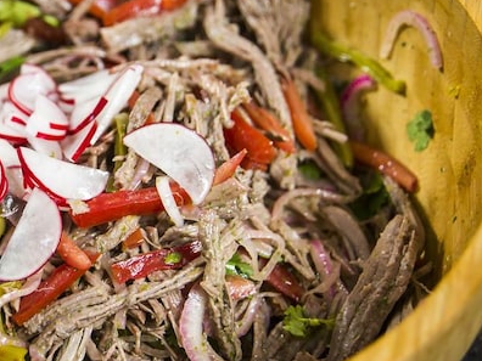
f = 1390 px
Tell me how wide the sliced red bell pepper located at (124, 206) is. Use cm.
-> 1.1 cm
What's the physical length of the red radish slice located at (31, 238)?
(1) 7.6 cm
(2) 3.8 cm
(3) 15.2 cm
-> (2) 3.8 cm
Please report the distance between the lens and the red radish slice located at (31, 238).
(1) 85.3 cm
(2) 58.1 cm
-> (2) 58.1 cm
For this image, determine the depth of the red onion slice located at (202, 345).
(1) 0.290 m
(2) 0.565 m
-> (2) 0.565 m
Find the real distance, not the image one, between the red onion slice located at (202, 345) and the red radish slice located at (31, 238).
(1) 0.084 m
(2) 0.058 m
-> (1) 0.084 m
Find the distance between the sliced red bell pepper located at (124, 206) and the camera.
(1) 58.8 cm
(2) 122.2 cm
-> (1) 58.8 cm
